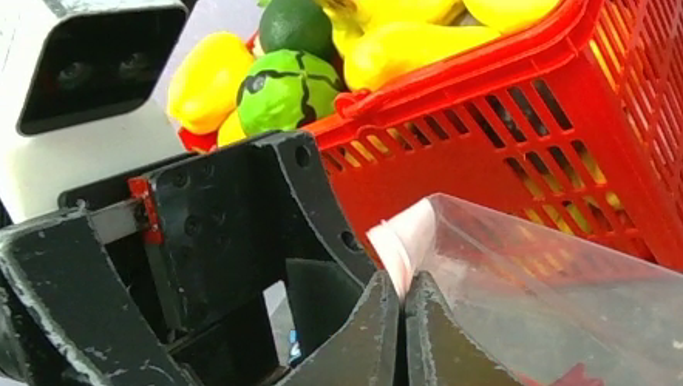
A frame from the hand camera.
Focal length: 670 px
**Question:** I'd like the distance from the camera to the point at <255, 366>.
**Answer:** About 22.5 centimetres.

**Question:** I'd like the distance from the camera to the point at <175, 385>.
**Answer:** About 16.1 centimetres.

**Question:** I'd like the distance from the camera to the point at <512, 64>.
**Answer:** About 32.9 centimetres.

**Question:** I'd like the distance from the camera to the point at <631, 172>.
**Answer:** About 38.0 centimetres.

